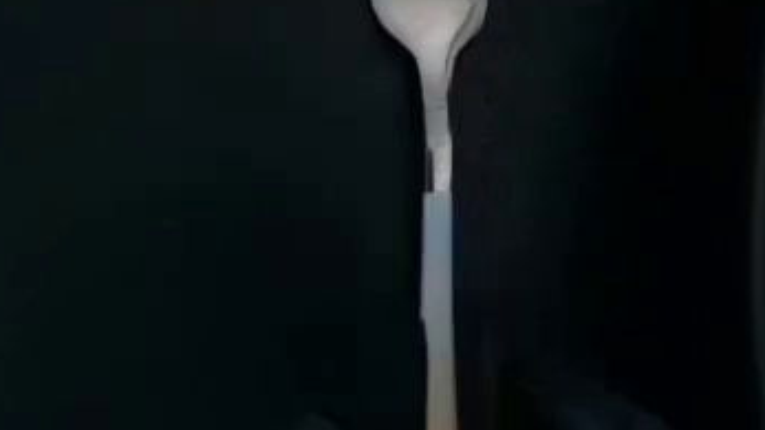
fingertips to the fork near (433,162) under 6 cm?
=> yes
